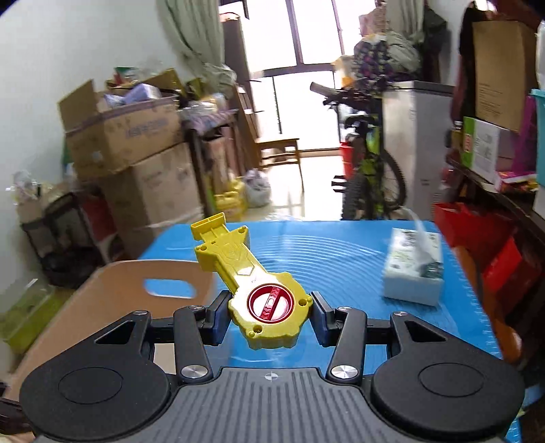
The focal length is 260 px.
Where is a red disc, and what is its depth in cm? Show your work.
Pixel: (274, 303)
Endpoints: (247, 303), (294, 303)
Span in the image = 294 - 247 = 47 px
Actual span ≈ 2.2 cm
Distance = focal length * actual span / span in the image = 260 * 2.2 / 47 = 12.2 cm
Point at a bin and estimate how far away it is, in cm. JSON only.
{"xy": [112, 290], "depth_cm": 31.1}
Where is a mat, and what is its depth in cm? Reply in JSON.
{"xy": [324, 252], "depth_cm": 47.3}
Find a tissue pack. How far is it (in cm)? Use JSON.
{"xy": [414, 269], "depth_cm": 31.1}
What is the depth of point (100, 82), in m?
1.168
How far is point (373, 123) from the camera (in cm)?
73.4
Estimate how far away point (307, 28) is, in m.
2.140
